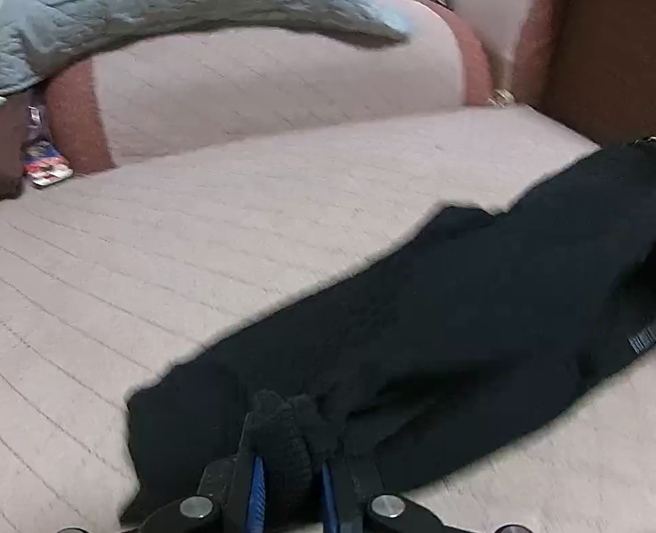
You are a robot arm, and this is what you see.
depth of the spot at [131, 368]: 0.258 m
depth of the spot at [347, 72]: 0.657 m
depth of the spot at [127, 437]: 0.213 m
depth of the spot at [524, 418]: 0.211 m
depth of the spot at [593, 516]: 0.166 m
depth of the spot at [24, 433]: 0.206 m
